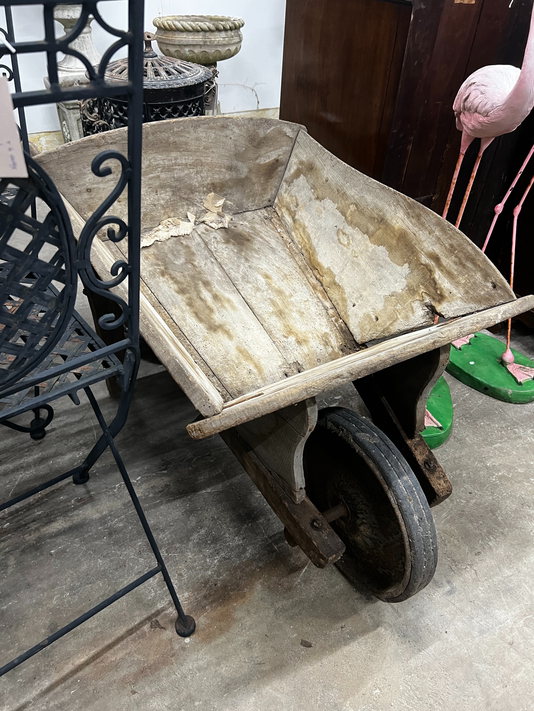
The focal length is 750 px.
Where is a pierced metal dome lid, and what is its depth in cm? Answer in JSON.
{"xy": [159, 69], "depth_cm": 228.8}
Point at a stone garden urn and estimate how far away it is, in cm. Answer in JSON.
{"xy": [200, 43], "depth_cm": 298.5}
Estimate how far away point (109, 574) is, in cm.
171.4
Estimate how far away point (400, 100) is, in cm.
196.5
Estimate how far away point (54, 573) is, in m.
1.71
